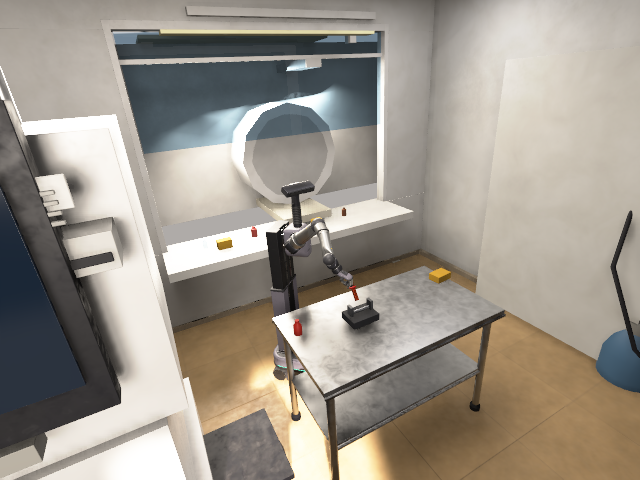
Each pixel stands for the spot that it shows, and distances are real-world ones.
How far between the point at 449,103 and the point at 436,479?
3469 millimetres

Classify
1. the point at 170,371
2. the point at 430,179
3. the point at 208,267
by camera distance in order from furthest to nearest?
1. the point at 430,179
2. the point at 208,267
3. the point at 170,371

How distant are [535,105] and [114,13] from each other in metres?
3.223

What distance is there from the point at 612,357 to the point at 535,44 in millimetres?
2538

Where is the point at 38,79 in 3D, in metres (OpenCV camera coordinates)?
(-1.970, -1.123, 2.466)

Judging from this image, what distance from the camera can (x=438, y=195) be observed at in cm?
430.6

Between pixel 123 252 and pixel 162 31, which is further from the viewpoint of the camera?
pixel 162 31

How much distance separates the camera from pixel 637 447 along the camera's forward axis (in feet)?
7.167

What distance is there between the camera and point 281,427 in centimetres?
247.1

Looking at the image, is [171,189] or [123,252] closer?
[123,252]

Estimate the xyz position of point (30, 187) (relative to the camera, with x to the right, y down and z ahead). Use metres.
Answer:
(-0.472, -0.086, 0.574)

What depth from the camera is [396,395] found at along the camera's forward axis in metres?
2.198

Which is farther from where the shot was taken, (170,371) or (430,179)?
(430,179)

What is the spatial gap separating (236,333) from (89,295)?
2.813 m

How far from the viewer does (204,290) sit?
3559 mm

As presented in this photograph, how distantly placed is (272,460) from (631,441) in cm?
228.3

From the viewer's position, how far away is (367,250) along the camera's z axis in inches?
172.94

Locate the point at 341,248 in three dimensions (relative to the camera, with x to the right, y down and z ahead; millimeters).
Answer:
(256, 101, 4193)

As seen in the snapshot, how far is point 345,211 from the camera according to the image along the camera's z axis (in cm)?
384.4

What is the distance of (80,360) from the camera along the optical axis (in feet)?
2.297

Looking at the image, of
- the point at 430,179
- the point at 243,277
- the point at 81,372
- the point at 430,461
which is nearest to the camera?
the point at 81,372

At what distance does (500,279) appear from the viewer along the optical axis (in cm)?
342.6

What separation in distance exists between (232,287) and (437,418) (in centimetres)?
225.9
